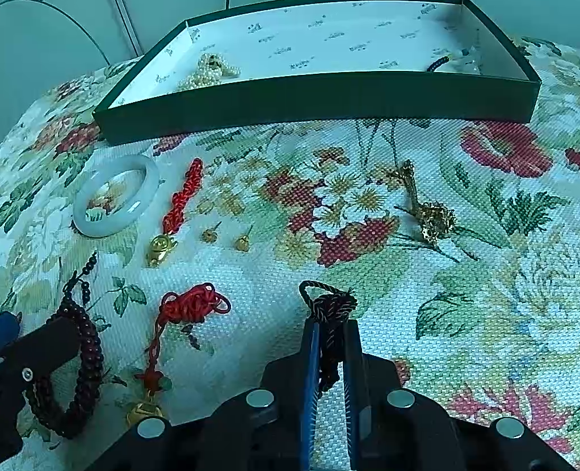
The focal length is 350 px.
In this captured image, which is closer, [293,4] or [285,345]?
[285,345]

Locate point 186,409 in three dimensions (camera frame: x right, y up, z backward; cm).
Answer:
(-4.5, -7.2, -12.9)

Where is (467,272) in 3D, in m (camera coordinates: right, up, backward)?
(0.079, -0.017, -0.142)

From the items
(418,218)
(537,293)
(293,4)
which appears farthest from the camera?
(293,4)

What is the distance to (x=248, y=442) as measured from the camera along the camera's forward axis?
0.213 feet

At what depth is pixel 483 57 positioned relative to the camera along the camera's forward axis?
0.817ft

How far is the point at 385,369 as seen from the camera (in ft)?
0.294

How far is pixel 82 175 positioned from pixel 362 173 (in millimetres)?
226

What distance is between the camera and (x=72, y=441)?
0.126 m

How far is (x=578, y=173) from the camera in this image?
0.162m

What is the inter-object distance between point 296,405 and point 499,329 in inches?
3.76

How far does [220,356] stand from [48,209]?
0.210 metres

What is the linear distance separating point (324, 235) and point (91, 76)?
47.3 centimetres

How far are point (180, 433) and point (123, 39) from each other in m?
0.561

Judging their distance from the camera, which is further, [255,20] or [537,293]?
[255,20]

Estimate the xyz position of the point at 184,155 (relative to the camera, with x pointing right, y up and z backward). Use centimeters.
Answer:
(-7.5, 5.6, -23.4)

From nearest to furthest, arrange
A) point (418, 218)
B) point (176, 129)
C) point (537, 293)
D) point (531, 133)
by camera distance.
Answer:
point (537, 293), point (418, 218), point (531, 133), point (176, 129)

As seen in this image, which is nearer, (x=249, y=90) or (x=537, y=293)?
(x=537, y=293)

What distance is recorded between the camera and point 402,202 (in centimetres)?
17.3

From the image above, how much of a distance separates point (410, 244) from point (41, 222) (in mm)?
269

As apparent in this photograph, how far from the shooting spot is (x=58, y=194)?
24.9 centimetres

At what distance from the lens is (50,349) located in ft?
0.384

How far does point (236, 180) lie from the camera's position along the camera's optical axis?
20.7 cm
